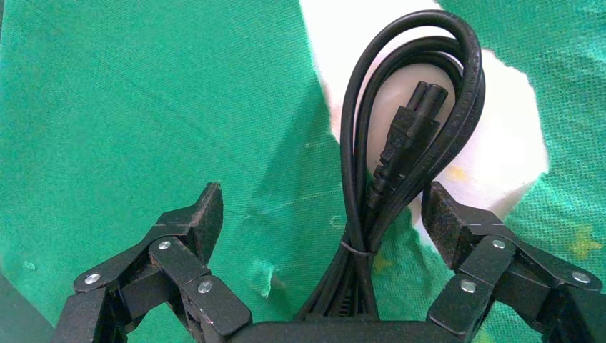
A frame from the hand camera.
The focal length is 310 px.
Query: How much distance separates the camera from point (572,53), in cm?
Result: Around 13.1 centimetres.
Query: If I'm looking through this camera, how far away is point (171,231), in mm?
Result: Around 115 millimetres.
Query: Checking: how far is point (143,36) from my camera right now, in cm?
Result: Around 20.5 centimetres.
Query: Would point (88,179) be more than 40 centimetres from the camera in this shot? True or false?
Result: False.
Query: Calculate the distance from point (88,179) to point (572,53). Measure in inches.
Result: Around 13.0 inches.
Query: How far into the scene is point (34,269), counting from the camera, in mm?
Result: Around 332 millimetres.
